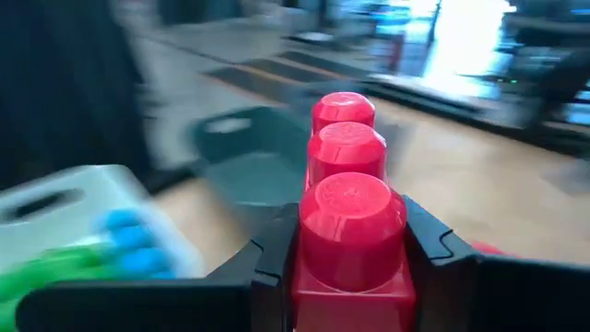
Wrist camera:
How far are the spot at pixel (567, 47) and the spot at pixel (316, 13) from each other? Use meters.
Around 4.16 m.

camera distance: the spot at pixel (321, 74) less than the spot at pixel (77, 106)?
No.

From the camera, how far is the spot at pixel (391, 32)? Use meters.
Maybe 3.69 m.

From the camera, how far is the spot at pixel (567, 47)? Use meters.
Estimated at 0.45 m.

What depth would a depth sensor at the camera report for the spot at pixel (388, 103)? Use meters.
0.69 m.

